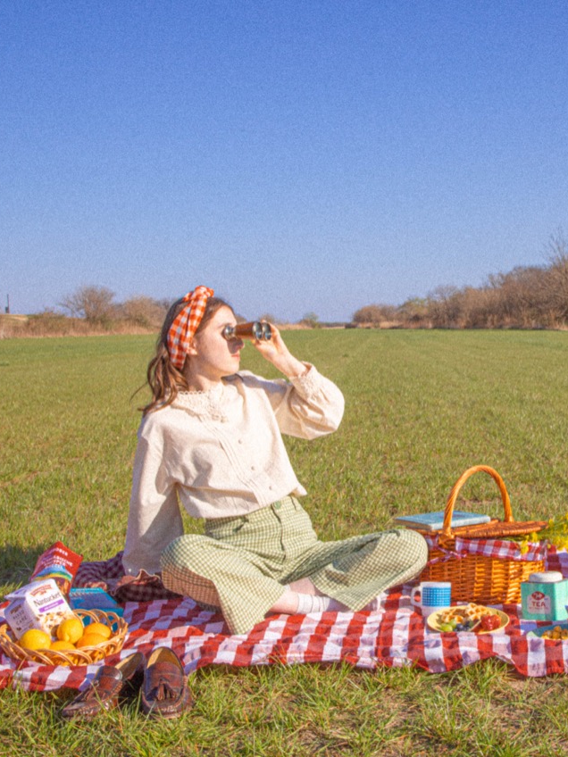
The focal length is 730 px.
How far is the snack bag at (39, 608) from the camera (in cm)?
293.8
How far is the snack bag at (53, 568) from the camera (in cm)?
364.6
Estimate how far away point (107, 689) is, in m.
2.53
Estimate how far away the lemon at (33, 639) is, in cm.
279.7
